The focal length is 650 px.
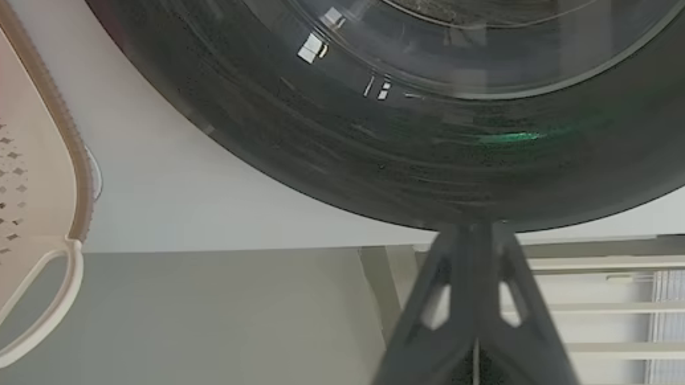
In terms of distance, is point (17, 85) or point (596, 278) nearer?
point (17, 85)

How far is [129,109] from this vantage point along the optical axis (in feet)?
1.734

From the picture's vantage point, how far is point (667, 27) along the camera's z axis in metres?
0.369

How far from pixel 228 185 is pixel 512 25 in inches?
10.45

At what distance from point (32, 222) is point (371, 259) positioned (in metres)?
1.230

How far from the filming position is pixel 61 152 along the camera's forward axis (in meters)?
0.545

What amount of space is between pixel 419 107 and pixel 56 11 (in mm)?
260

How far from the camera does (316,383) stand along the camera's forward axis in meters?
1.399

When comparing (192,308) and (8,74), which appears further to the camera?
(192,308)

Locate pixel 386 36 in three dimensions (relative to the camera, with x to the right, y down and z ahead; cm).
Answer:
(3.4, -11.1, 46.4)

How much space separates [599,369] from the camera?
6.656 ft

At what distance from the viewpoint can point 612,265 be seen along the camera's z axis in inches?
69.62

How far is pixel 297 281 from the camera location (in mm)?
1335

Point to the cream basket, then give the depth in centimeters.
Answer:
[23,201], 55.1 centimeters

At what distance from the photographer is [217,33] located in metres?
0.424

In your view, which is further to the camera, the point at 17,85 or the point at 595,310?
the point at 595,310

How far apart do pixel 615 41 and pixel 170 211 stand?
15.45 inches

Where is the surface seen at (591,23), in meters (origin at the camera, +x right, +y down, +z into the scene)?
(0.166, -0.113, 0.406)
